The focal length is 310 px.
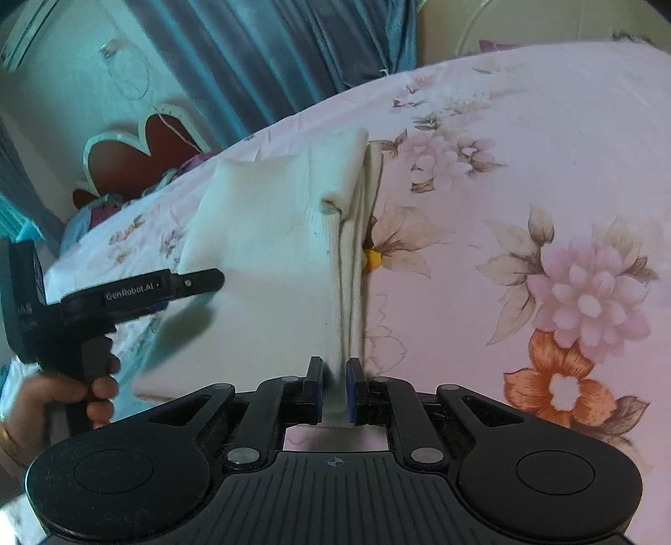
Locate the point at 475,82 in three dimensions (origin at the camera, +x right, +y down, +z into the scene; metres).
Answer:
(0.197, -0.290, 0.331)

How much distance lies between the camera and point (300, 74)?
1.252m

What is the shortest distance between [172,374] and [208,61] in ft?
5.355

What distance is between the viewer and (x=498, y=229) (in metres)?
0.192

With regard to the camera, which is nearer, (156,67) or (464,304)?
(464,304)

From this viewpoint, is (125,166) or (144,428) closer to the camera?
(144,428)

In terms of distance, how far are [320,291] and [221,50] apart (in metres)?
1.610

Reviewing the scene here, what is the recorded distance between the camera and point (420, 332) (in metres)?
0.174

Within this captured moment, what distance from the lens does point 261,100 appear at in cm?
135.8

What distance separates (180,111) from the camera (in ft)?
4.637

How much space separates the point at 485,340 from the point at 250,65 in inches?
64.19

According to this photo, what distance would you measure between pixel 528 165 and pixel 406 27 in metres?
1.350

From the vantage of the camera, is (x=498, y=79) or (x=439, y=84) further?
(x=439, y=84)

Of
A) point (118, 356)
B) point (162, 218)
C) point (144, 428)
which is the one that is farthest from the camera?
point (162, 218)

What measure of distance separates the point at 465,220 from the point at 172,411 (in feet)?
0.706

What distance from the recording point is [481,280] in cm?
17.6

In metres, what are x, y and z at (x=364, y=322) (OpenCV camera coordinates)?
(0.018, 0.019, 0.185)

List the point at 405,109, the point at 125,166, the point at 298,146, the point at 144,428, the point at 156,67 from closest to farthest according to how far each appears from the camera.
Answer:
1. the point at 144,428
2. the point at 405,109
3. the point at 298,146
4. the point at 156,67
5. the point at 125,166

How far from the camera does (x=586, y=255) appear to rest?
146 millimetres

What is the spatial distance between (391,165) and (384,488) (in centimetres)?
30.1

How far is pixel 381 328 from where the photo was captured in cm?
18.6

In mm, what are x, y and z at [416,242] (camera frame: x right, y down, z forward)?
(60, -35, 221)

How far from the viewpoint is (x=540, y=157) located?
0.209 m
